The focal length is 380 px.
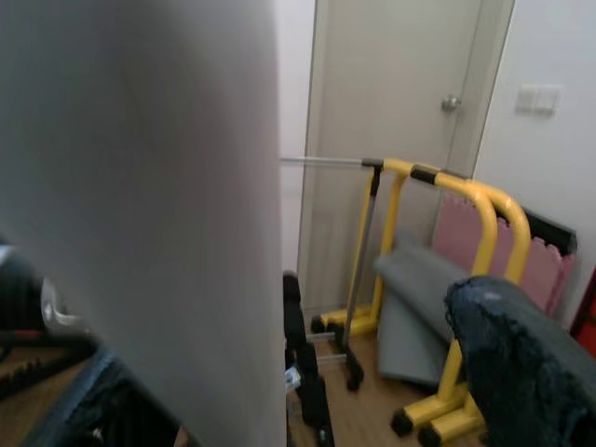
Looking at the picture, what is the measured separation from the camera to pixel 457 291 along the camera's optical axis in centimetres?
8.9

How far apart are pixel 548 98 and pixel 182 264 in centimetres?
136.5

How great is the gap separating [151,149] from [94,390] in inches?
1.82

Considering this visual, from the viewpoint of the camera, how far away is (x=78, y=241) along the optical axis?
0.205ft

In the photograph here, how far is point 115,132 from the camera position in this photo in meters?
0.08

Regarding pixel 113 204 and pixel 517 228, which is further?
pixel 517 228

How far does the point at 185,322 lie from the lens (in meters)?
0.06

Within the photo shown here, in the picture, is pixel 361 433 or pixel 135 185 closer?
pixel 135 185

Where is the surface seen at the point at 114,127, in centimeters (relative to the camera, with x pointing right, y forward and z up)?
(-4.1, 8.3, 2.0)

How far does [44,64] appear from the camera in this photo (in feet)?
0.21

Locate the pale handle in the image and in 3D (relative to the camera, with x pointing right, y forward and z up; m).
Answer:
(149, 213), at (-0.027, 0.067, 0.001)

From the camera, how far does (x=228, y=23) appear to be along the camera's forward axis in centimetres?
7.2

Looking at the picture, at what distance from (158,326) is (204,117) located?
3.8cm

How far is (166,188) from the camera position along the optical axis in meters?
0.07

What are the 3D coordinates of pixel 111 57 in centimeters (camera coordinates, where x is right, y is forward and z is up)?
(-4.0, 8.0, 3.4)

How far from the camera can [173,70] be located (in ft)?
0.25

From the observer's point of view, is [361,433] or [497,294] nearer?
[497,294]
